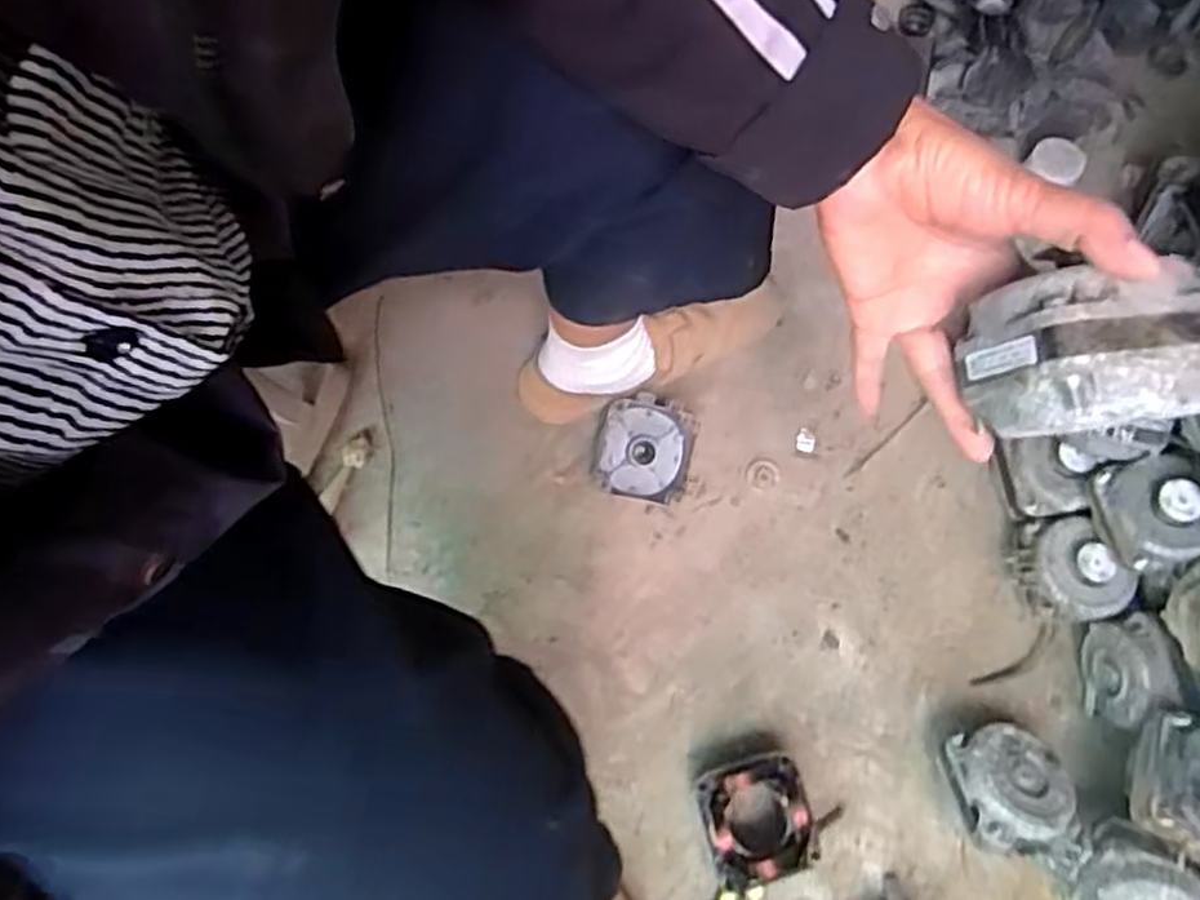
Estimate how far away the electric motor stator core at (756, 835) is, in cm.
67.2
